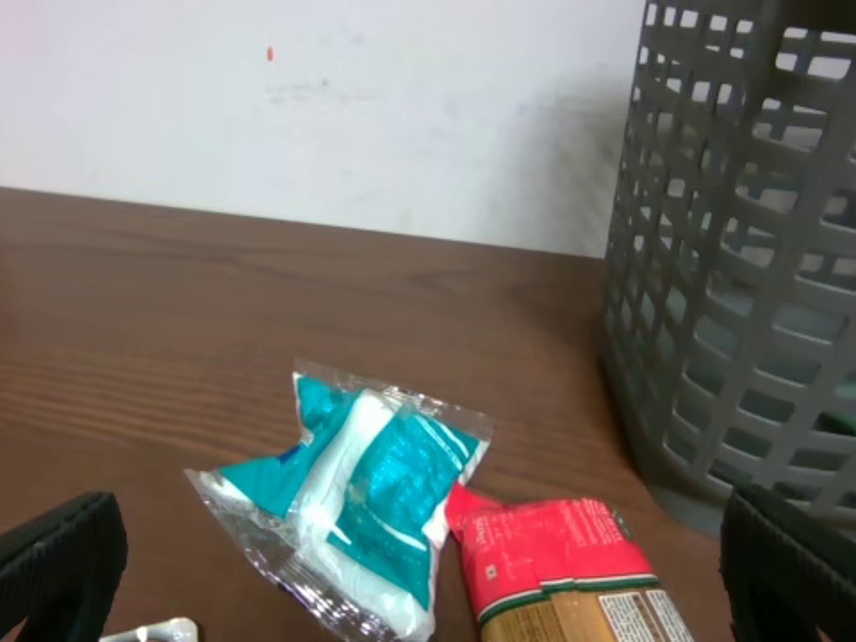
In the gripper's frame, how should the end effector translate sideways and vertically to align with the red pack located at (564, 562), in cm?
7.0cm to the right, 12.7cm down.
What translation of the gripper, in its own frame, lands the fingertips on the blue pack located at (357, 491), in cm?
1.7cm to the left, 10.3cm down, 12.1cm forward.
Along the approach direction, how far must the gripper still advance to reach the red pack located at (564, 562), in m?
Around 0.104m.
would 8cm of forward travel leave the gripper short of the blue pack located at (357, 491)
Yes.
